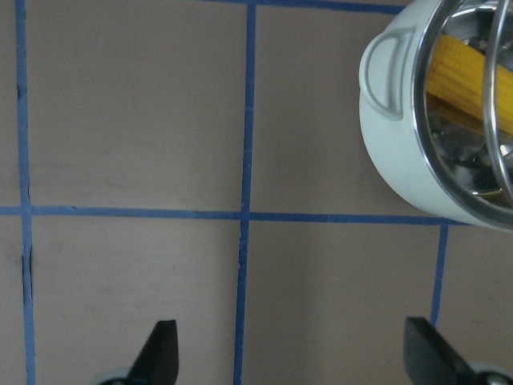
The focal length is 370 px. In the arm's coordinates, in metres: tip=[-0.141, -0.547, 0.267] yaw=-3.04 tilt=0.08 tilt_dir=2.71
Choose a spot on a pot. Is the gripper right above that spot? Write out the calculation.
Pot: at (400, 168)
Going straight down, the gripper lands at: (253, 210)
Error right in the image ≈ 0.130 m
Error up in the image ≈ 0.053 m
Image right, in the arm's axes = (cos(yaw), sin(yaw)) = (cos(-3.04), sin(-3.04)) = (-0.995, -0.101)
Image up, in the arm's axes = (-sin(yaw), cos(yaw)) = (0.101, -0.995)
Move = error right × image right + error up × image up = 0.130 × (-0.995, -0.101) + 0.053 × (0.101, -0.995) = (-0.124, -0.066) m
Target = tip + move = (-0.141, -0.547) + (-0.124, -0.066) = (-0.265, -0.613) m
Distance to move = √((-0.124)² + (-0.066)²) = 0.140 m
Lined up (within 0.02 m)? 0.140 ≥ 0.02, so no
